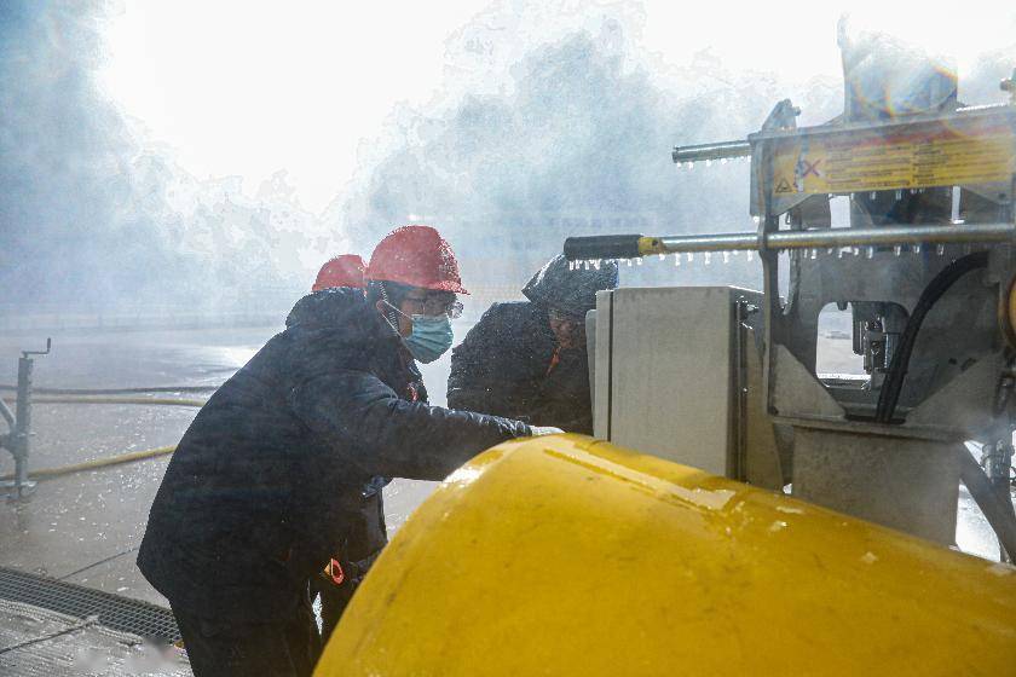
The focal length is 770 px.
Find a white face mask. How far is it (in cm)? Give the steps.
Position in the image: (427, 335)
Edges: (385, 302), (448, 349)
Apparent size = √((448 − 385)² + (349 − 302)²) = 79 px
Actual size ≈ 22.2 cm
Distance = focal length × actual size ÷ apparent size = 770 × 22.2 ÷ 79 = 216.4 cm
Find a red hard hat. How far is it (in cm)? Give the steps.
Position in the image: (416, 260)
Edges: (374, 250), (457, 270)
Apparent size = √((457 − 374)² + (270 − 250)²) = 85 px
Actual size ≈ 23.3 cm
Distance = focal length × actual size ÷ apparent size = 770 × 23.3 ÷ 85 = 211.1 cm
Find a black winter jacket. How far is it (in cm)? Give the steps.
Position in the image: (298, 459)
Edges: (160, 590), (407, 354)
Apparent size = √((407 − 160)² + (590 − 354)²) = 342 px
Actual size ≈ 78.4 cm
Distance = focal length × actual size ÷ apparent size = 770 × 78.4 ÷ 342 = 176.5 cm
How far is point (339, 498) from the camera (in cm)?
185.3
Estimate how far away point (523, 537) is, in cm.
104.1
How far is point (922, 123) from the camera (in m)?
1.369
